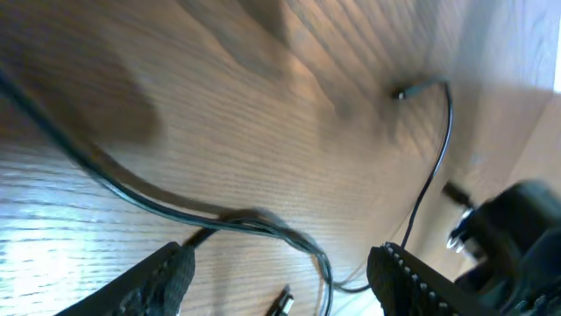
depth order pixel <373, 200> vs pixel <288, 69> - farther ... pixel <373, 200>
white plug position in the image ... not in this picture
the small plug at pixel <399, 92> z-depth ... 23 cm
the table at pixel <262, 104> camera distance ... 15 cm
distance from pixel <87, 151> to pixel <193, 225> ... 6 cm
